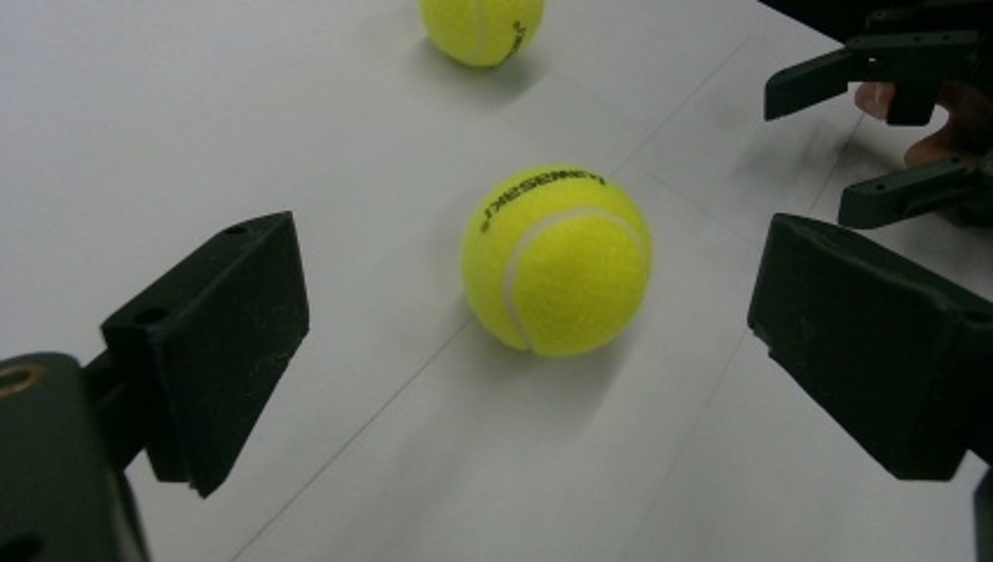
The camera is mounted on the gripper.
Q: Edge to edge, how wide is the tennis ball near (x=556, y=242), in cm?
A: 6.1 cm wide.
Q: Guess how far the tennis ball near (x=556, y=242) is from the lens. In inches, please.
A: Somewhere near 5.9 in.
